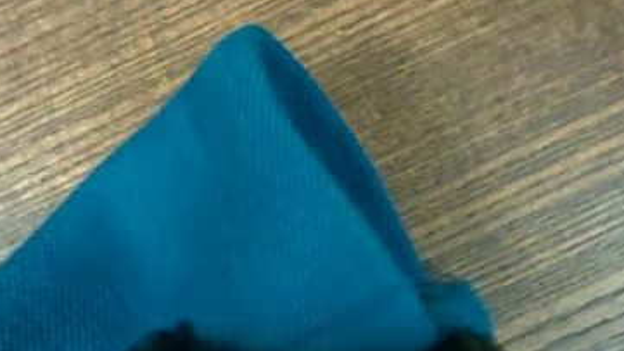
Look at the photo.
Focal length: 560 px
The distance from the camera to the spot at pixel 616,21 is 0.110 meters.
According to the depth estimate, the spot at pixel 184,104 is 0.111 meters from the camera.
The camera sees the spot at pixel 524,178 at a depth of 0.107 meters.
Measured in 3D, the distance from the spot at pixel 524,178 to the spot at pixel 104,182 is 0.081 meters.
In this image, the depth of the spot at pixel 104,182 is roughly 0.109 meters.
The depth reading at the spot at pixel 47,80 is 0.124 meters.
